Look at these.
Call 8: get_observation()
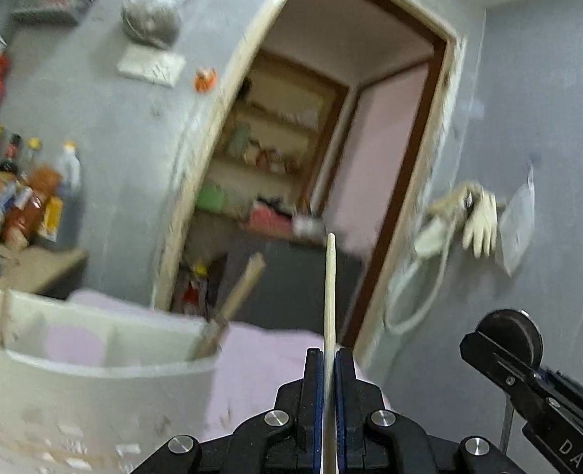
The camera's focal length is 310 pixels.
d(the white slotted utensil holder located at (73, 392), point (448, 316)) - 0.993 m
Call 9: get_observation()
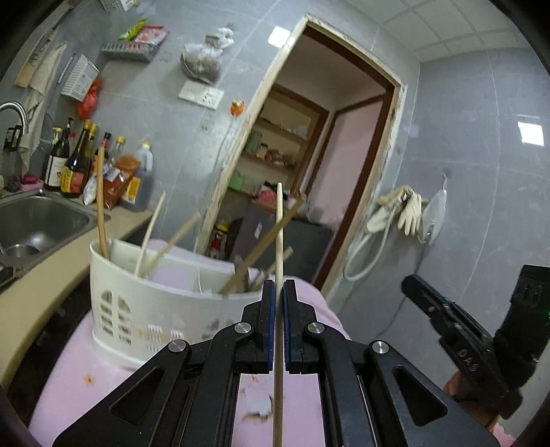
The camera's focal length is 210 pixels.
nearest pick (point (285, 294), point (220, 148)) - point (285, 294)
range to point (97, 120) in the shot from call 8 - 0.636 m
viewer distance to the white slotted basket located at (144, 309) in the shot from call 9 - 0.148 m
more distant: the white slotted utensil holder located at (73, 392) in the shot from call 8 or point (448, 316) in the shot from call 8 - point (448, 316) in the shot from call 8
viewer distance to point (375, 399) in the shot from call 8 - 0.081 m
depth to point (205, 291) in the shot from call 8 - 1.809 m
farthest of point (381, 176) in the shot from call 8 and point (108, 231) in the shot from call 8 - point (381, 176) in the shot from call 8
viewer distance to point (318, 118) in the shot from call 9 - 2.049 m
